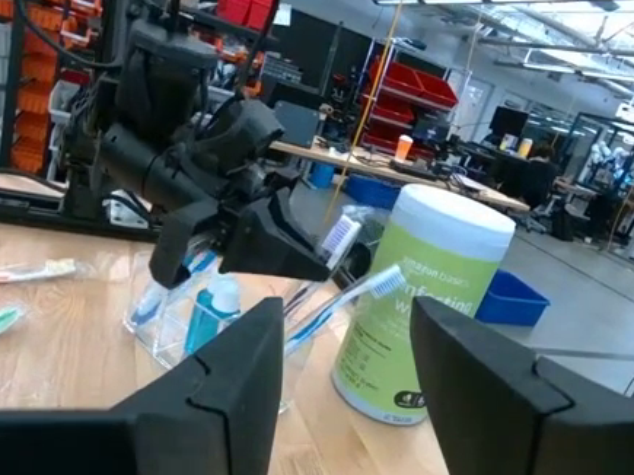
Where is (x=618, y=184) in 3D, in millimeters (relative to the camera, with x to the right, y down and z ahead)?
(3662, -646, 5795)

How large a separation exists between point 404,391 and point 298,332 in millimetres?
123

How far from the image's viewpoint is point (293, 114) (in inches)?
89.91

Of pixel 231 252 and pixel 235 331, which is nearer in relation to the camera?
pixel 235 331

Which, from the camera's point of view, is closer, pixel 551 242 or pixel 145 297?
pixel 145 297

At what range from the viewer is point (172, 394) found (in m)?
0.061

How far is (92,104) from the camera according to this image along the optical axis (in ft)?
1.253

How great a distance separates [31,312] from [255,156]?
27.3 centimetres

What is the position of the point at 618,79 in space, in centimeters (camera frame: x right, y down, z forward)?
(357.0, -187.3, 563.1)

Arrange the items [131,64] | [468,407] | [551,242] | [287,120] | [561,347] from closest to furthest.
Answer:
1. [468,407]
2. [131,64]
3. [287,120]
4. [561,347]
5. [551,242]

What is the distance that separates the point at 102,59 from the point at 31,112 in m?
2.250

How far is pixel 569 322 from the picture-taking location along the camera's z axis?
3.516 m

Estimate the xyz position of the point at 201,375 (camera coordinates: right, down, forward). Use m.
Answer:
(-0.016, 0.020, 0.067)

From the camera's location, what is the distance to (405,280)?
1.341 ft

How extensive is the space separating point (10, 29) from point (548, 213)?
581.0cm

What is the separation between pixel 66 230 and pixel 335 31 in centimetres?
465.8

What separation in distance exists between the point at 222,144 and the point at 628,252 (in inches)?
268.06

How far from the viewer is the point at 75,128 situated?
0.539m

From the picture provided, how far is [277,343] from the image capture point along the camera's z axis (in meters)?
0.089

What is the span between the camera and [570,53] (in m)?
5.703

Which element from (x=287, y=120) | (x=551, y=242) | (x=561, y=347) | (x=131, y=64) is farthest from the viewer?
(x=551, y=242)

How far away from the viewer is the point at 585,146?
5.845m

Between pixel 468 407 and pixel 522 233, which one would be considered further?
pixel 522 233
